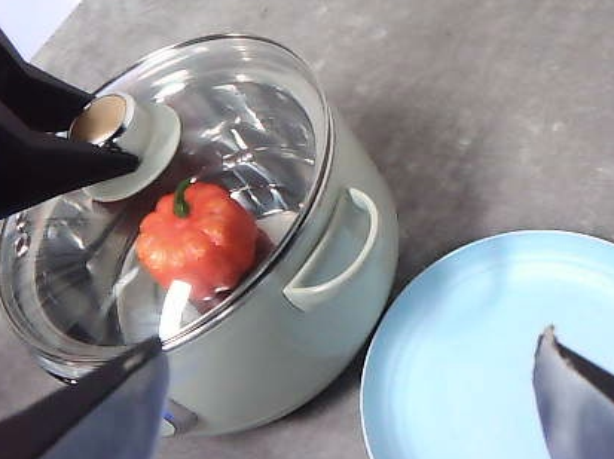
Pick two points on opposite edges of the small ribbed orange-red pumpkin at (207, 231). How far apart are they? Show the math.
Real span ~ 7.3 cm
Edge pixels: (159, 283), (237, 201)
Span in the image = sqrt((237 - 159)**2 + (283 - 201)**2) = 113 px
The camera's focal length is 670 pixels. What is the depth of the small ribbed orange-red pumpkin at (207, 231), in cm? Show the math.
Distance from the camera = focal length * real span / span in the image = 670 * 7.3 / 113 = 43.3 cm
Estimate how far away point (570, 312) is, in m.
0.412
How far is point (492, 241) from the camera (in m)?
0.435
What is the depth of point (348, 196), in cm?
38.0
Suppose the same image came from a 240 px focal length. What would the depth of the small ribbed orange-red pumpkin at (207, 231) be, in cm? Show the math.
Distance from the camera = focal length * real span / span in the image = 240 * 7.3 / 113 = 15.5 cm
